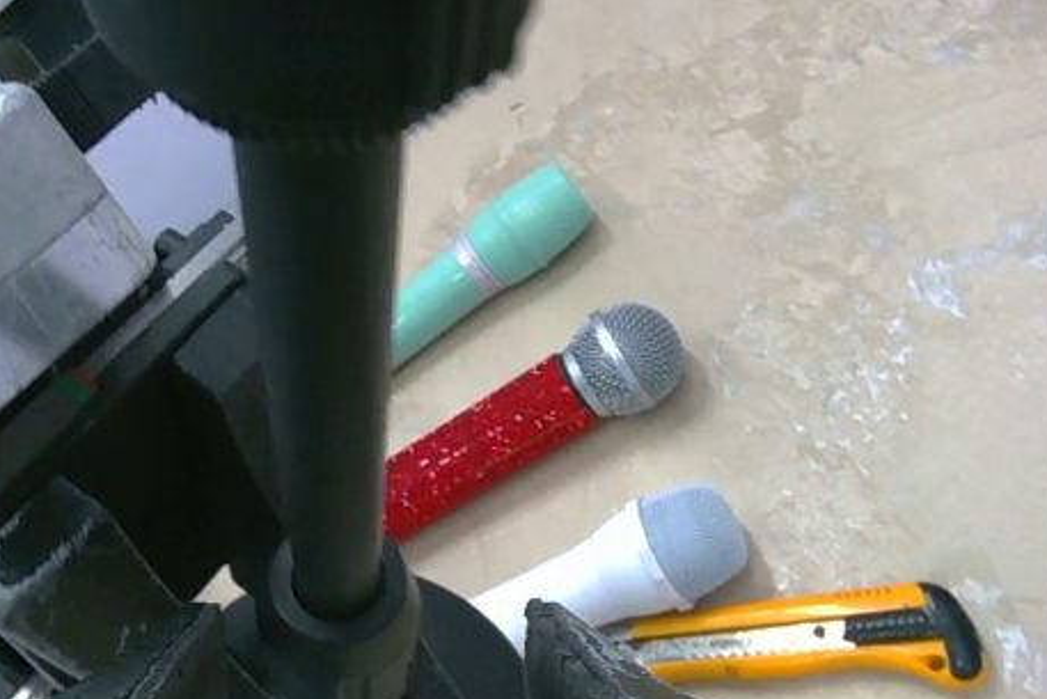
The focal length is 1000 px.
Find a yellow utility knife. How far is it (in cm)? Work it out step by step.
Pixel: (894, 629)
Opposite edges: (626, 628), (977, 636)
Apparent size = sqrt((977 - 626)^2 + (636 - 628)^2) = 351 px
Actual size: about 12.8 cm
Depth = focal length * actual size / apparent size = 1000 * 12.8 / 351 = 36.5 cm
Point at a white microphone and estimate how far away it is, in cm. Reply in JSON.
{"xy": [665, 551], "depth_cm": 39.1}
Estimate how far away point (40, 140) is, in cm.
10.1
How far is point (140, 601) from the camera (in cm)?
15.7
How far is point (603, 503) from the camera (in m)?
0.47
